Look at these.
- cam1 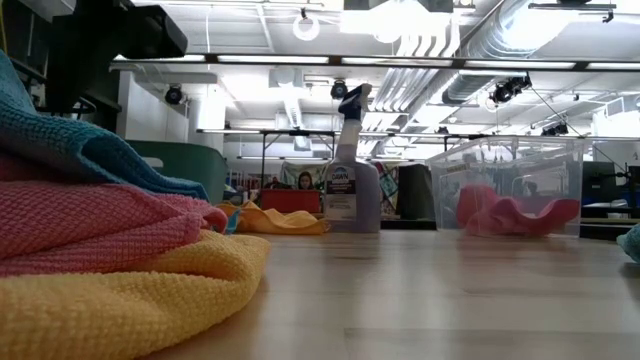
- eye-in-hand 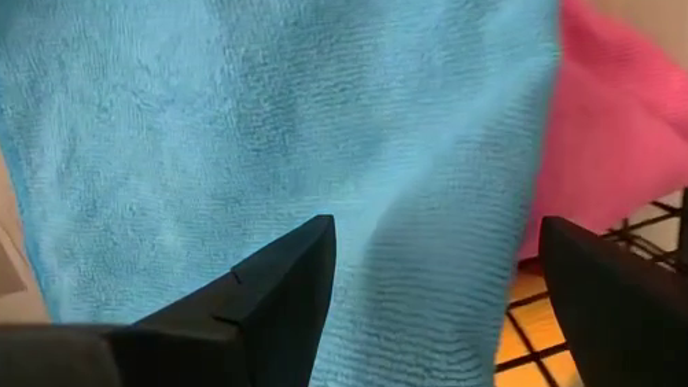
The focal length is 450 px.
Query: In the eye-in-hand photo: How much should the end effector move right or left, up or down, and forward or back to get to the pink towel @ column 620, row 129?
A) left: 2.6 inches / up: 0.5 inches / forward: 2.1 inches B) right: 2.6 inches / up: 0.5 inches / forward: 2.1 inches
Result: B
